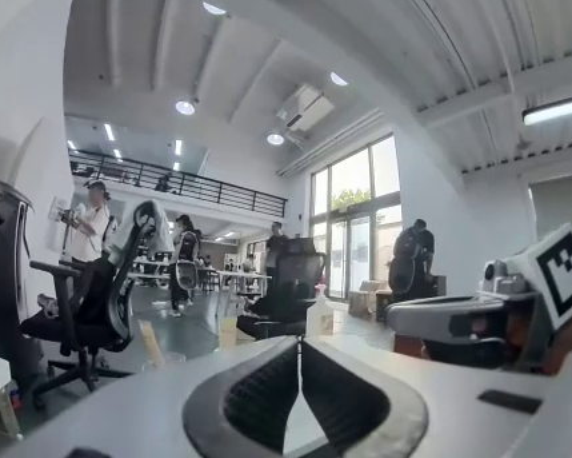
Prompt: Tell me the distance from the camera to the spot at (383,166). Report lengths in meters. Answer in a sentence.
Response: The spot at (383,166) lies at roughly 4.50m from the camera.

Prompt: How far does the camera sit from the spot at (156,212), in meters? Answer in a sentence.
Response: The spot at (156,212) appears at a camera distance of 1.08m.

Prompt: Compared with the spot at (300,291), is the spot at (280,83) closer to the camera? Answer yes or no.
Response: No.

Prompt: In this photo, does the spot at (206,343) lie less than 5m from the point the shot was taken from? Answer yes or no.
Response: Yes.

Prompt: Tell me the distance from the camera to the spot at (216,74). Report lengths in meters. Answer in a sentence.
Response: The spot at (216,74) appears at a camera distance of 4.52m.

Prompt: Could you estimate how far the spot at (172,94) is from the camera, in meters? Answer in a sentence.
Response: Measured from the camera, the spot at (172,94) is 5.06m away.

